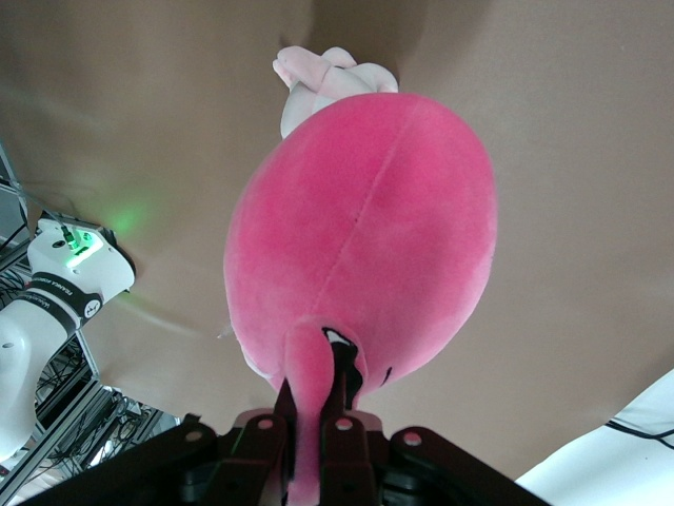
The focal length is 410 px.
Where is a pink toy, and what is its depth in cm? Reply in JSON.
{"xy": [361, 239], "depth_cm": 16.2}
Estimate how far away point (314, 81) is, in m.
0.375
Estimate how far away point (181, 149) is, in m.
0.626
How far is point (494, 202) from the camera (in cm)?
18.0
